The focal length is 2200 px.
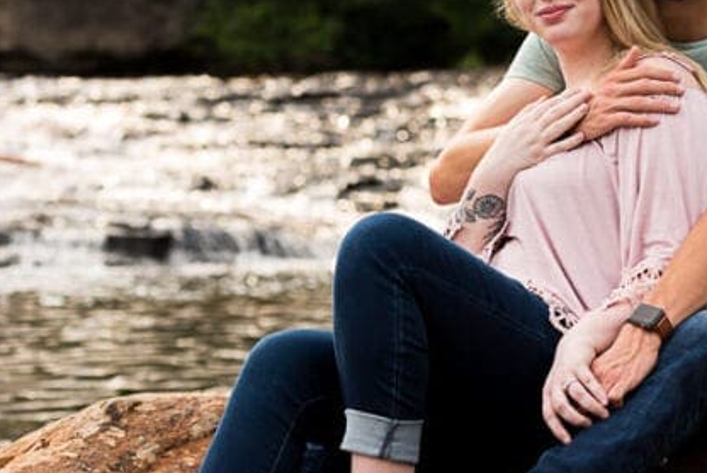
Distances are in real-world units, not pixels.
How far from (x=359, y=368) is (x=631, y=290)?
0.40 m

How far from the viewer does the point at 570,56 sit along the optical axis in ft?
11.1

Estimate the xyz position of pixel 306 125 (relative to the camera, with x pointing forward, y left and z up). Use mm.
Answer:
(17818, 376, 899)

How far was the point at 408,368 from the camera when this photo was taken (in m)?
3.10

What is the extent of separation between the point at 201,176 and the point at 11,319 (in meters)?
5.43

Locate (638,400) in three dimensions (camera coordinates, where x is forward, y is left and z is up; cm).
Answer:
(301, -39, -23)

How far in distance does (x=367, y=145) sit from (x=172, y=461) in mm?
12784

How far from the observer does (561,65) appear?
11.3ft

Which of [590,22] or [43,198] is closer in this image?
[590,22]

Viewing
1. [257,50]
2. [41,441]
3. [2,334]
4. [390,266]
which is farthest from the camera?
[257,50]

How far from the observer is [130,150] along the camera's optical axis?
56.7 feet

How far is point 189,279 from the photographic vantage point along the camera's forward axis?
1220cm

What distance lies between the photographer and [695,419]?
3081 mm

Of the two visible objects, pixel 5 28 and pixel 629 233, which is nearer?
pixel 629 233

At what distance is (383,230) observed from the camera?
3106mm

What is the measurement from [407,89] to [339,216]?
18.1ft

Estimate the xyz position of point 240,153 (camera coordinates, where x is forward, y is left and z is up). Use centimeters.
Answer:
(1668, 85, 62)

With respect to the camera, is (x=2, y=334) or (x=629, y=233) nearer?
(x=629, y=233)

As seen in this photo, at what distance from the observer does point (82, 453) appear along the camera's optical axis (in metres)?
3.95

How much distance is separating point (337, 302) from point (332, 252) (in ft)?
32.6

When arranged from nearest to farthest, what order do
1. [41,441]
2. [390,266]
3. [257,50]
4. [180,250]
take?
[390,266] → [41,441] → [180,250] → [257,50]

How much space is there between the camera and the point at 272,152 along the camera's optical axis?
16.6 metres

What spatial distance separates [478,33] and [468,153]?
2474 centimetres
